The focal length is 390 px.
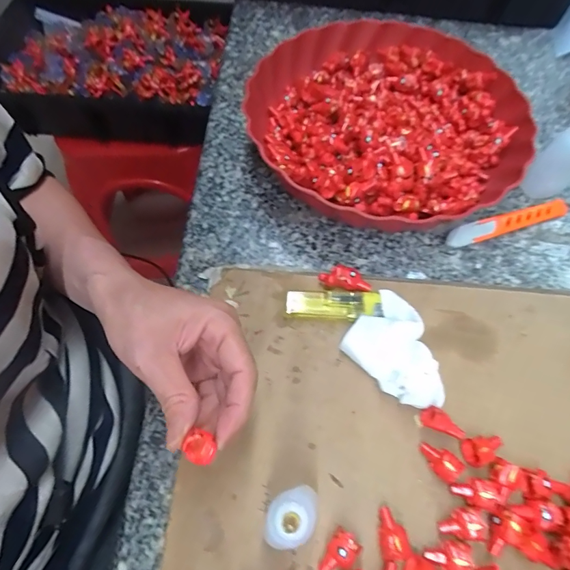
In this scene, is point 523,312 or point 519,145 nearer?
point 523,312

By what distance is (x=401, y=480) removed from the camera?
9.59 inches

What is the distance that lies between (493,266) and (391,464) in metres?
0.186

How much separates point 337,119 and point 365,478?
11.14 inches

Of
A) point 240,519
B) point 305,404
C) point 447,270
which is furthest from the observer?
point 447,270

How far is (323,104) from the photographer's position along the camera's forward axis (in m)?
0.349

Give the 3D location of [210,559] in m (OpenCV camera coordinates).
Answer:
(-0.043, 0.160, 0.226)

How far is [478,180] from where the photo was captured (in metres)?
0.343

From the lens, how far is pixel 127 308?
222 mm

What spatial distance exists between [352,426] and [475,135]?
11.50 inches

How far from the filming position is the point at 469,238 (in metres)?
0.329

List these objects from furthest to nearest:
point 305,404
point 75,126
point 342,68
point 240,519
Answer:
point 75,126 > point 342,68 > point 305,404 > point 240,519

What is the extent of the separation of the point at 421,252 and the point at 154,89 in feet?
1.801

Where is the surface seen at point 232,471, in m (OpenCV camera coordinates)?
(-0.033, 0.117, 0.245)

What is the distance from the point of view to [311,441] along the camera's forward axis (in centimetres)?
25.4

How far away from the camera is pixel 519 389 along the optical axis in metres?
0.270

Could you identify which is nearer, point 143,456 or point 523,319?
point 143,456

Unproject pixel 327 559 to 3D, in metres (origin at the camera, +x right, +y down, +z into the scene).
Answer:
(0.024, 0.154, 0.218)

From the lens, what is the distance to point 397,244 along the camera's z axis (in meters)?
0.334

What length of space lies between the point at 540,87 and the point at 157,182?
62.6 centimetres

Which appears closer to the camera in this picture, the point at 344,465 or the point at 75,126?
the point at 344,465

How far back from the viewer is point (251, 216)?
342mm

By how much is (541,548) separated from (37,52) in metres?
0.932
